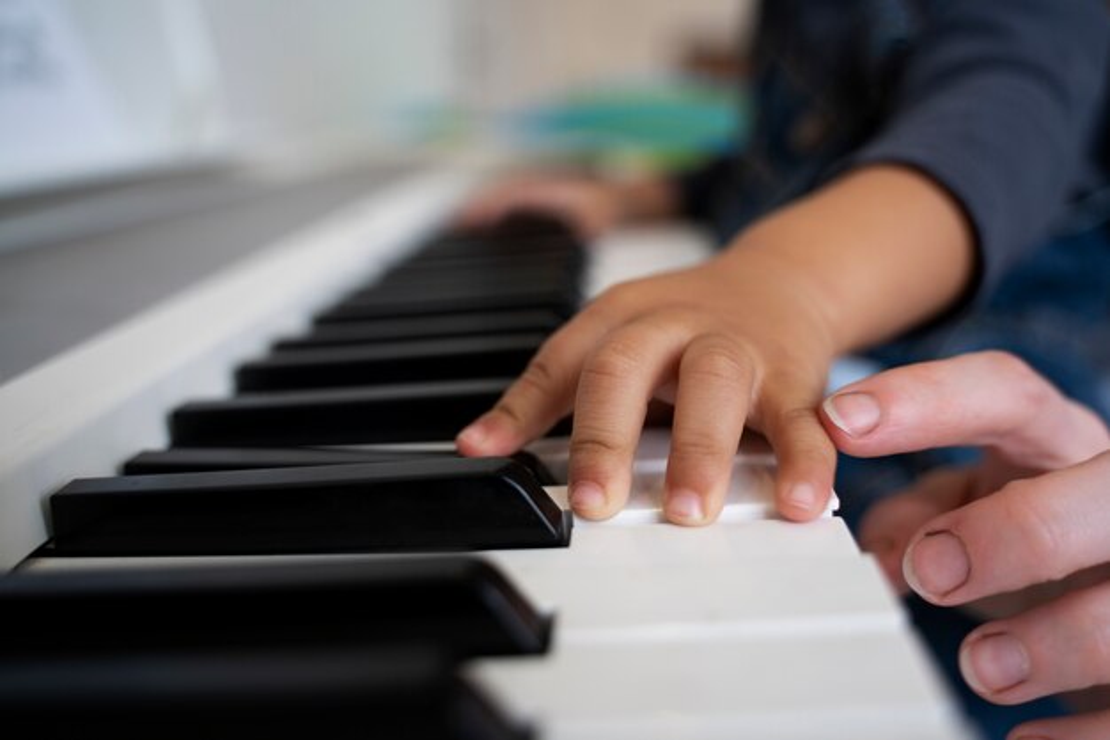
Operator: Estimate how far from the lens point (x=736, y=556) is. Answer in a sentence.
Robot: It's 22.7 cm away.
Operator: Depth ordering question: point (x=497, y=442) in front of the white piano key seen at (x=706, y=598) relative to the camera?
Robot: No
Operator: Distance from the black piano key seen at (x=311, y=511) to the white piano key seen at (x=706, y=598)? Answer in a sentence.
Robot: They're about 7.7 cm apart.
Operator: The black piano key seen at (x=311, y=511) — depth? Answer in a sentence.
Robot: Its depth is about 24.3 cm.
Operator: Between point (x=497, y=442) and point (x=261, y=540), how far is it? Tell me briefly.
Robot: 5.5 cm or so.
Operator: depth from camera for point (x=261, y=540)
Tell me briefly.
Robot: 24.3 cm, roughly.
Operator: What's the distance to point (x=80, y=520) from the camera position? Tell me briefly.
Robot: Maybe 24.9 cm.
